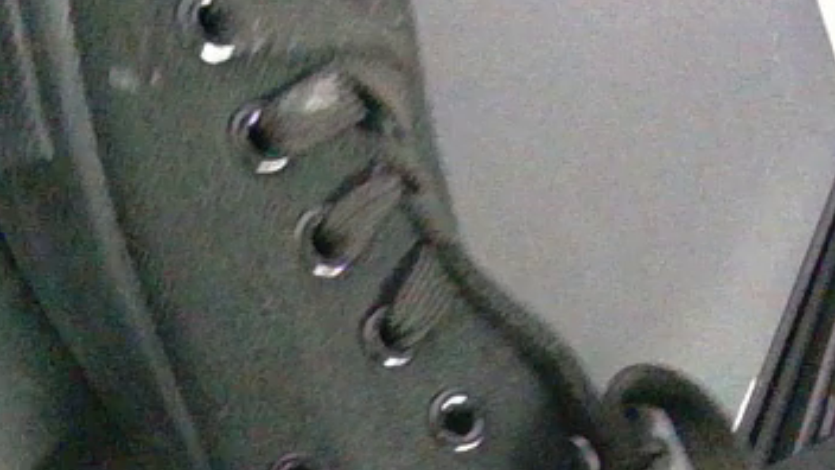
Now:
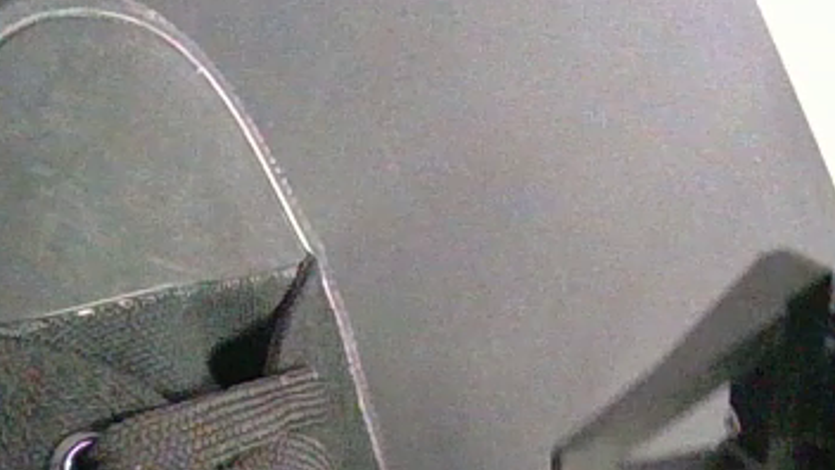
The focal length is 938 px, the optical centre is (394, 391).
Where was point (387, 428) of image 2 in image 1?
hidden
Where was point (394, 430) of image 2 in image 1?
hidden
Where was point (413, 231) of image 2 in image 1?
[461, 5]
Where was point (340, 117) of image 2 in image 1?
out of view
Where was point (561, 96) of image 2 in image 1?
out of view
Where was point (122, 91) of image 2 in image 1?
out of view
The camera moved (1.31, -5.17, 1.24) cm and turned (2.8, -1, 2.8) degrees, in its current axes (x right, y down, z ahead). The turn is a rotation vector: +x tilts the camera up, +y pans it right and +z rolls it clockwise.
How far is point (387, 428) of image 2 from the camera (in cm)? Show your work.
Same point in image 1: hidden, so can't triangulate
Depth by eye ≈ 22.1 cm
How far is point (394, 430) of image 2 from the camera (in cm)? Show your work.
Same point in image 1: hidden, so can't triangulate
Depth by eye ≈ 22.3 cm
